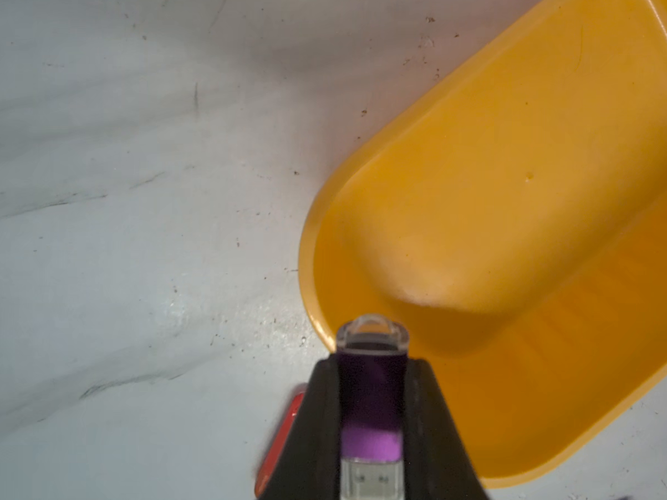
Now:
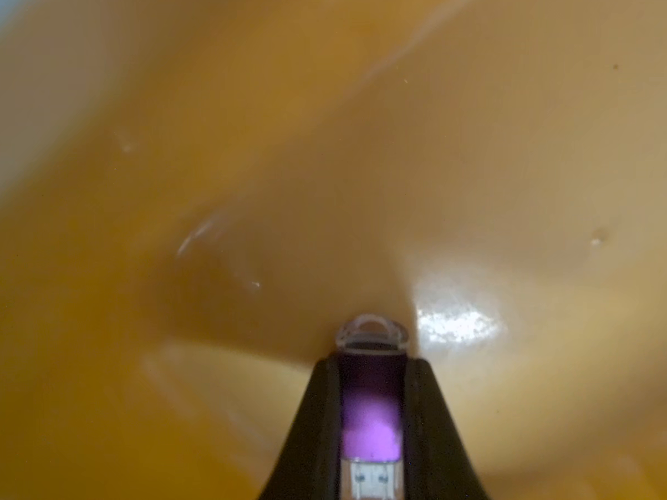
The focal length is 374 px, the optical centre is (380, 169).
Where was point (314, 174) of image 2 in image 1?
[407, 148]
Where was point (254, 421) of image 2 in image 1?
[372, 276]
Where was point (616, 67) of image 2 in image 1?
[527, 102]
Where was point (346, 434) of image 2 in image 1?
on the gripper
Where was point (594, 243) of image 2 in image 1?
[526, 180]
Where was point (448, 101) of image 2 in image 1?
[461, 116]
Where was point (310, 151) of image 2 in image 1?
[405, 137]
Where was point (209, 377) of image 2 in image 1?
[353, 251]
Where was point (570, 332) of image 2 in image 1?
[520, 226]
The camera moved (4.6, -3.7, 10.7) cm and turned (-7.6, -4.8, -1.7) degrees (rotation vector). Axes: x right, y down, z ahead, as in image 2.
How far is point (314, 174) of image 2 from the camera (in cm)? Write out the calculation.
Match in image 1: (407, 148)
Lens distortion: small
With the camera's turn undone = (407, 148) rotated by (7.6, 4.8, 1.7) degrees = (441, 98)
Shift in x = 441 - 314 = 127 px
Pixels from centre = 441 - 380 = 61 px
Depth = (focal length * move right - pixels from centre * move ahead) / shift = (374 * 4.6 - 61 * 10.7) / 127 = (1720.4 - 652.7) / 127 = 1067.7 / 127 = 8.4 cm
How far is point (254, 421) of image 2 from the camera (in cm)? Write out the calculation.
Match in image 1: (372, 276)
Lens distortion: small, but non-square pixels can throw off triangulation
Estimated depth: about 10.1 cm
